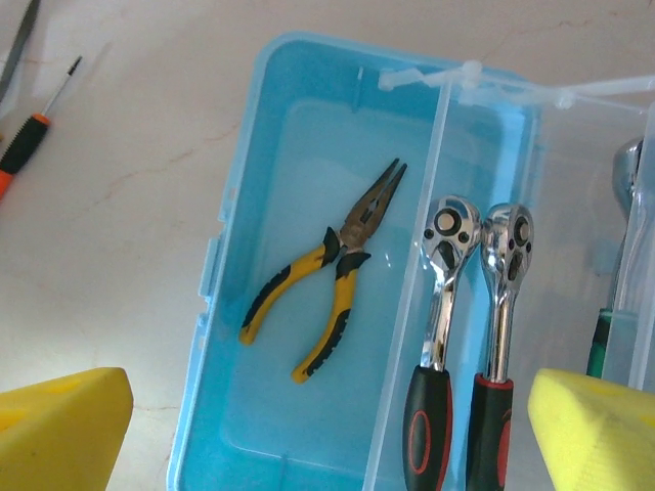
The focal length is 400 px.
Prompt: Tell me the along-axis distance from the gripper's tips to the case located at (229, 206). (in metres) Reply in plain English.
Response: Moving straight along its axis, the tool tip reaches the level of the case located at (229, 206) after 0.129 m.

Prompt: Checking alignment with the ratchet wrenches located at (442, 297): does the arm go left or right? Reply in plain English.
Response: Relative to my fingers, the ratchet wrenches located at (442, 297) are on my right.

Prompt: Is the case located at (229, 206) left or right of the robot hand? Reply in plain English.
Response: The side of the gripper that the case located at (229, 206) is on is the left.

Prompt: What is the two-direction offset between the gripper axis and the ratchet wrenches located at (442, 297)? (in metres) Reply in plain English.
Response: In the end effector's frame, pointing the fingers straight at the ratchet wrenches located at (442, 297) calls for a shift of 0.053 m to the right and 0.036 m down.

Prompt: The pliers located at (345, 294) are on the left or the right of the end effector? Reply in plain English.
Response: Horizontally, the pliers located at (345, 294) are offset from the gripper to the right.

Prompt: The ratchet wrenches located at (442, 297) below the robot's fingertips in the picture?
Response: No.

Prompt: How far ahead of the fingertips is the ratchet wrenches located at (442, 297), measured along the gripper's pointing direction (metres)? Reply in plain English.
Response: The forward offset of the ratchet wrenches located at (442, 297) from the gripper's fingertips along the gripper's pointing direction is 0.091 m.

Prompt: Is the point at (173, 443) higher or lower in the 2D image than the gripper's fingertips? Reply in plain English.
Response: In the 2D image, the point at (173, 443) appears lower than the gripper's fingertips.

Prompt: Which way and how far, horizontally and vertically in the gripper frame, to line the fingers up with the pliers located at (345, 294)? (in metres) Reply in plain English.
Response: Aligning the claw with the pliers located at (345, 294) in the end effector's frame takes 0.010 m to the right and 0.075 m down.

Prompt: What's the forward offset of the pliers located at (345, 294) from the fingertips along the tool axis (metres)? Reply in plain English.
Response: The gripper's remaining advance to be level with the pliers located at (345, 294) is 0.154 m.

